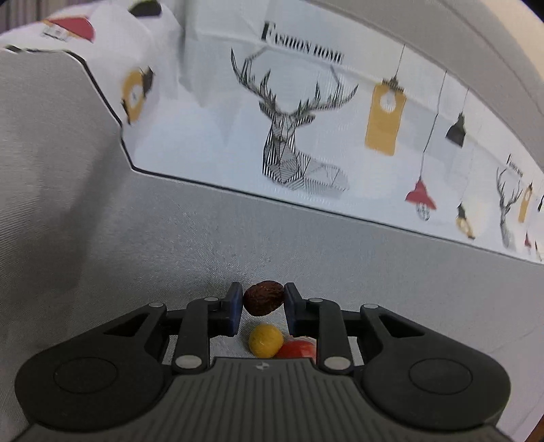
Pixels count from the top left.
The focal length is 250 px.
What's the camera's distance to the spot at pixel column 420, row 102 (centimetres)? 32.7 centimetres
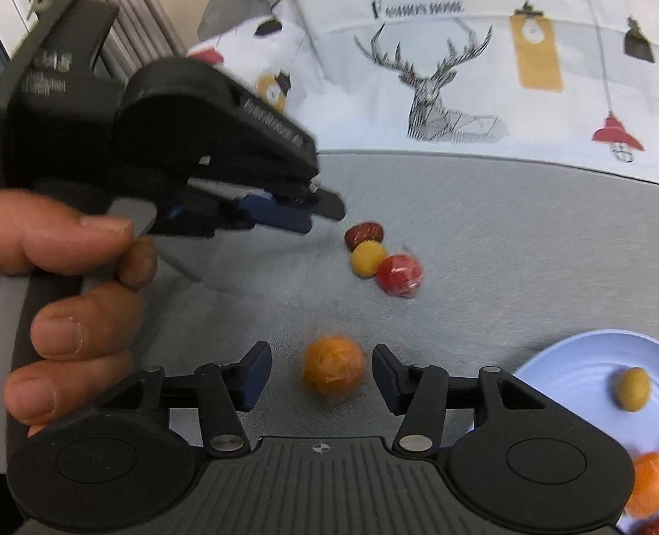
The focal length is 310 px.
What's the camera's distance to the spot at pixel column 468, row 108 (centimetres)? 33.7 centimetres
